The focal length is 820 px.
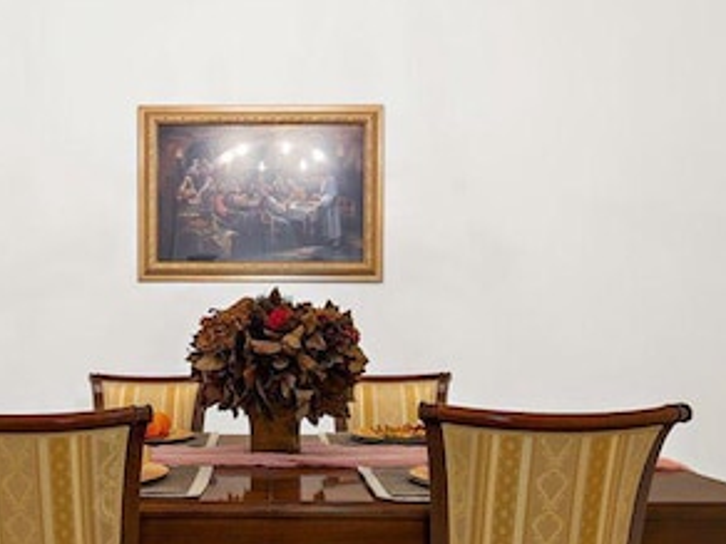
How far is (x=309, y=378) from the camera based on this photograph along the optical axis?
6.82 ft

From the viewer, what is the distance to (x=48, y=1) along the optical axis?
3985mm

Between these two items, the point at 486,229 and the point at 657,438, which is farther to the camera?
the point at 486,229

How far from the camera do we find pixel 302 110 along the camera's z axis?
400cm

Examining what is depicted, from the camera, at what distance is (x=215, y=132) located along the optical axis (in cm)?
397

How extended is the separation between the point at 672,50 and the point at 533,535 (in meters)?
3.36

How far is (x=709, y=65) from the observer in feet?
13.9

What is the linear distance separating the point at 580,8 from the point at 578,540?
3.31m

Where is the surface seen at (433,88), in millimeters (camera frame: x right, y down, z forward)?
(320, -868, 4118)

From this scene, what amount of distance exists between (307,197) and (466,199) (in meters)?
0.77

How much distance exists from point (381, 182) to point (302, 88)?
598mm

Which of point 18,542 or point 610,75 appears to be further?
point 610,75

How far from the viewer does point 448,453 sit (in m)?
1.46

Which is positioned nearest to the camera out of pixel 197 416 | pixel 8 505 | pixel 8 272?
pixel 8 505

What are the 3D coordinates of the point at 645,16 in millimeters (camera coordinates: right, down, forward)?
(1318, -1199, 4253)

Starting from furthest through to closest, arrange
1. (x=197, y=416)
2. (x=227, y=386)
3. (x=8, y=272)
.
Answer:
(x=8, y=272), (x=197, y=416), (x=227, y=386)

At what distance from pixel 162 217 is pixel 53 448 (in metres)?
2.67

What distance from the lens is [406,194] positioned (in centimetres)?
406

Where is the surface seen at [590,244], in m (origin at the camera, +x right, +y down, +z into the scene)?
(1.07, -0.11, 4.13)

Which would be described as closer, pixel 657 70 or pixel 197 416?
pixel 197 416

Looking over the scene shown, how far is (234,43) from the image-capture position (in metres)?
4.04

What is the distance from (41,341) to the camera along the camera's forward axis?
3.84 metres

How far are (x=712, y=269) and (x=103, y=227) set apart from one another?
2.94 m
